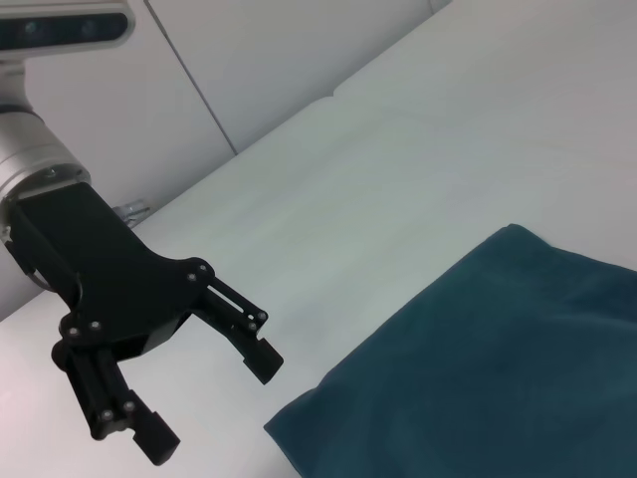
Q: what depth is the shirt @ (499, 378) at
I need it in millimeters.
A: The camera sees the shirt @ (499, 378) at a depth of 379 millimeters.
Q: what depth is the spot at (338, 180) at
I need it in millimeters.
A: The camera sees the spot at (338, 180) at a depth of 660 millimeters.
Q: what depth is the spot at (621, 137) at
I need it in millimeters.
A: The camera sees the spot at (621, 137) at a depth of 505 millimeters.
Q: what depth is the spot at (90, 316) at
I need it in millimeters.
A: The camera sees the spot at (90, 316) at a depth of 283 millimeters.
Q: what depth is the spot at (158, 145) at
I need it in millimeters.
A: The camera sees the spot at (158, 145) at a depth of 806 millimeters.
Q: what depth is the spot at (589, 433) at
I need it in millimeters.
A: The camera sees the spot at (589, 433) at a depth of 329 millimeters.
